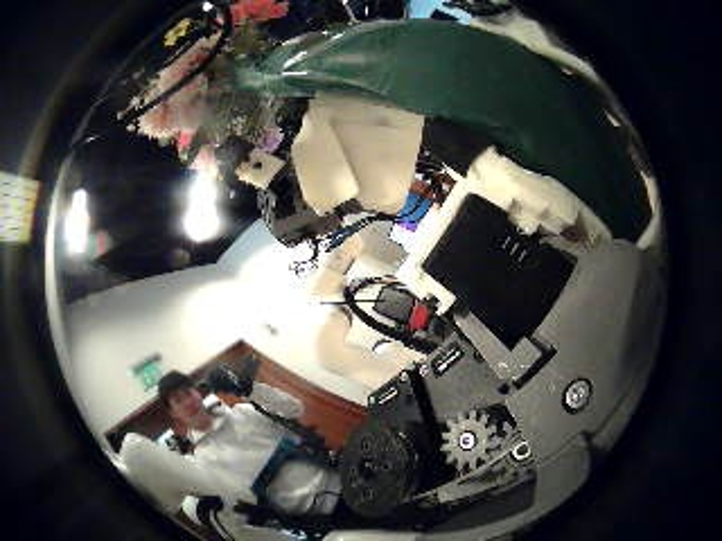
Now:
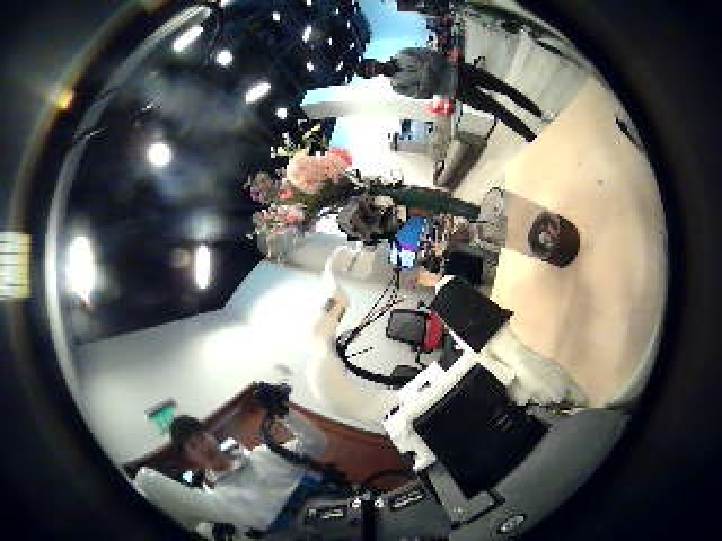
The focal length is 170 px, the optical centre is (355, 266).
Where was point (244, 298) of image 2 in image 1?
[238, 254]
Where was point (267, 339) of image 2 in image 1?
[257, 296]
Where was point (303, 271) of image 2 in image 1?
hidden
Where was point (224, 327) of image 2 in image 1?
[215, 282]
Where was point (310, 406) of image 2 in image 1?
[294, 370]
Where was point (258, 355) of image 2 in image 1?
[247, 311]
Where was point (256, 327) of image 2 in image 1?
[247, 284]
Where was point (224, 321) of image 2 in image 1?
[216, 275]
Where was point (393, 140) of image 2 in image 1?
hidden
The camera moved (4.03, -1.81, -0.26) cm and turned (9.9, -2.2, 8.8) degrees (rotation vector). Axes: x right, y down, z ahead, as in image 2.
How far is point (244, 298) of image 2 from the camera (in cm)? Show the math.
Match in image 1: (238, 254)
Lens distortion: too large to triangulate
Depth by eye ~ 224.7 cm
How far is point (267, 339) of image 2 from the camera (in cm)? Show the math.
Match in image 1: (257, 296)
Lens distortion: too large to triangulate
Depth by eye ~ 178.0 cm
